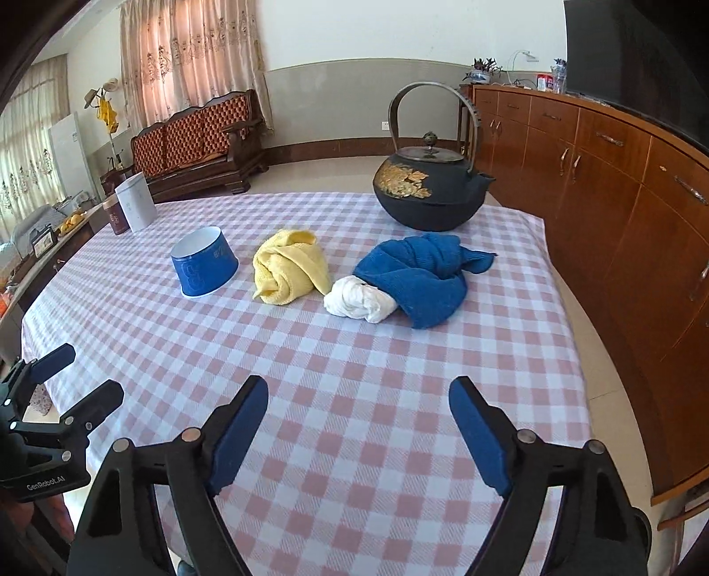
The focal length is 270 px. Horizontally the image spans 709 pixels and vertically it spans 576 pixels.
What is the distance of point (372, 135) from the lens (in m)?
2.15

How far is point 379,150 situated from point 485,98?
1169 millimetres

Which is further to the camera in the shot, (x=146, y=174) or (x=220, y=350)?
(x=146, y=174)

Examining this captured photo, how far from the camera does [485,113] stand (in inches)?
52.74

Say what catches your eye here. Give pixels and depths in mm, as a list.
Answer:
- blue cloth (421, 275): 218 mm
- yellow cloth (290, 268): 239 mm
- white crumpled wad (359, 301): 207 mm
- black iron kettle (428, 200): 279 mm

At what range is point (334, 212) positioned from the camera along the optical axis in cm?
39.8

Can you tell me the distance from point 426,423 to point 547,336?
0.14m

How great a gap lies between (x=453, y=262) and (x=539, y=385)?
0.426 feet

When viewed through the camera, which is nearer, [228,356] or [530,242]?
[228,356]

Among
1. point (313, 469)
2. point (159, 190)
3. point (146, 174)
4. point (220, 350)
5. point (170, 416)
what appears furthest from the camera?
point (146, 174)

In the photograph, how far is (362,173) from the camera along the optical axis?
74.99 inches

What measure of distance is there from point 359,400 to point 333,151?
2.58m

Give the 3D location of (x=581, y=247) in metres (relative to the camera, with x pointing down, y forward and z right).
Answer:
(-0.227, 0.778, 0.871)

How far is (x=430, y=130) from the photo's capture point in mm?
2071

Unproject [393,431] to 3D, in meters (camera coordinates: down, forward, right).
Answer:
(0.082, 0.162, 0.023)

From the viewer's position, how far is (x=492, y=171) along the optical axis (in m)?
1.46

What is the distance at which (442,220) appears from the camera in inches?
11.92

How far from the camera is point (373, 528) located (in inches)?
4.59
